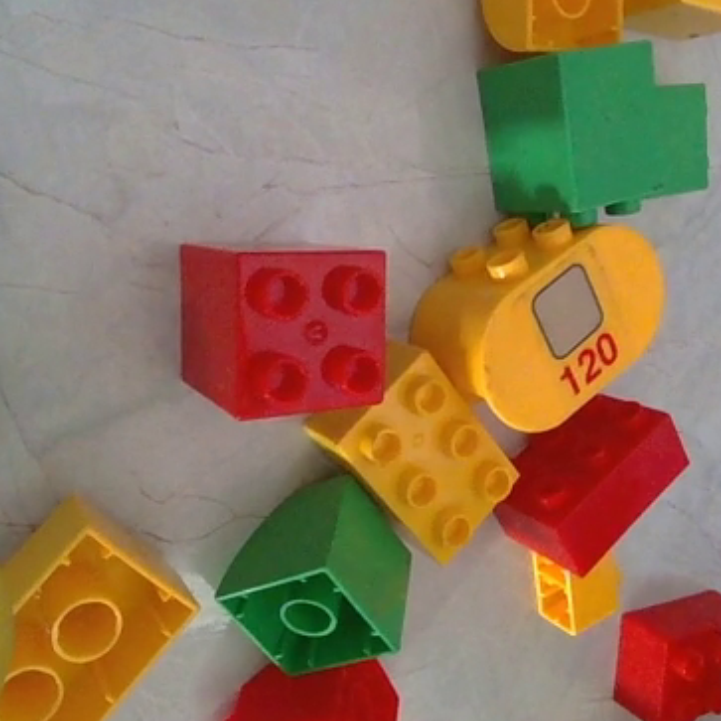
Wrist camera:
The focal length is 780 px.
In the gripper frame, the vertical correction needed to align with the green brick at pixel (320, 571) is 5.1 centimeters down.
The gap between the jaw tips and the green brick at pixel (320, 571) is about 7.7 centimeters.
